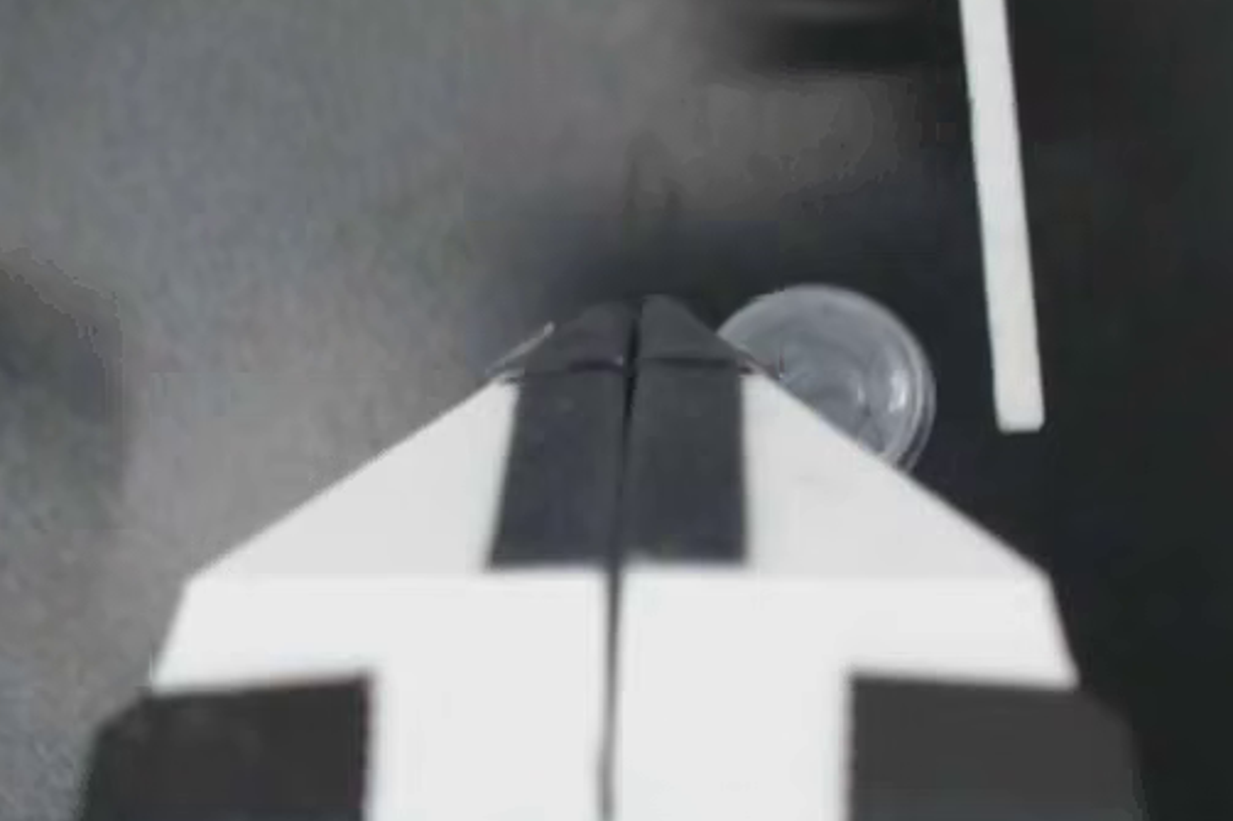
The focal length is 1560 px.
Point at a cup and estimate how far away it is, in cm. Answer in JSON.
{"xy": [849, 371], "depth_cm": 32.6}
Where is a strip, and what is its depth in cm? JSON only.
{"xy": [991, 118], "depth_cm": 34.2}
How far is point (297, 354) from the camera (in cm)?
35.5
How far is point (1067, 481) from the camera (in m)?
0.309
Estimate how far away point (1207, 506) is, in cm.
30.3
